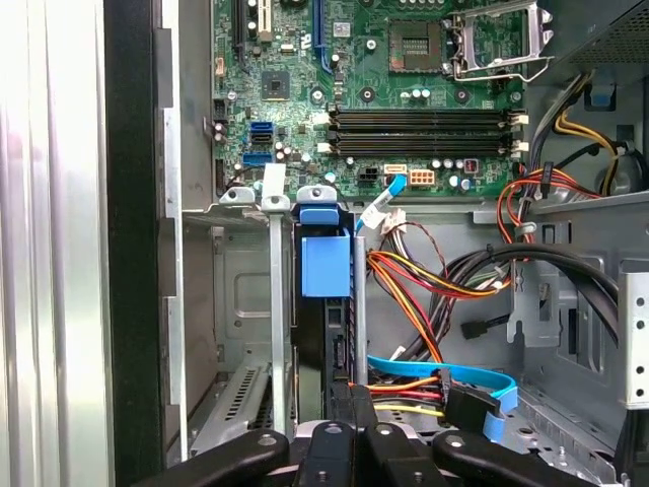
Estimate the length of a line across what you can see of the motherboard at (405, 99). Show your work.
Real span: about 24.3 cm
Opposite edges: (214, 99), (521, 99)
Span in the image = 521 - 214 = 307 px
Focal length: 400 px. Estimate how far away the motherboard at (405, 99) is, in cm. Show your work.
Distance from the camera = focal length * real span / span in the image = 400 * 24.3 / 307 = 31.7 cm
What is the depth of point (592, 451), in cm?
20.2
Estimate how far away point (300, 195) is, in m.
0.173
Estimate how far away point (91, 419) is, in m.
0.332
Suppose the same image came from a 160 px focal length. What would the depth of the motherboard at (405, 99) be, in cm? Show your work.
Distance from the camera = focal length * real span / span in the image = 160 * 24.3 / 307 = 12.7 cm
